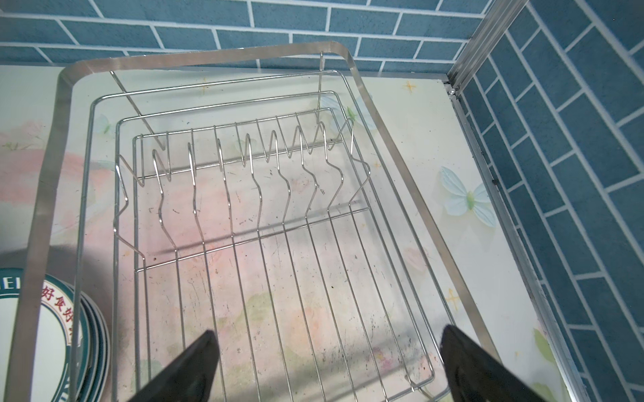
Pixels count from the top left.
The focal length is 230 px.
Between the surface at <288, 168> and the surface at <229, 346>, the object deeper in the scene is the surface at <288, 168>.
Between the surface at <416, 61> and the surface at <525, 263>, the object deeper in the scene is the surface at <416, 61>.
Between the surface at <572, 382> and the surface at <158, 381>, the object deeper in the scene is the surface at <572, 382>.
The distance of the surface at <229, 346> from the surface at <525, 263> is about 18.8 inches.
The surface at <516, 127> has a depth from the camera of 15.9 inches.
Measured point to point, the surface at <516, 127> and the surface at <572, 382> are 14.5 inches apart.
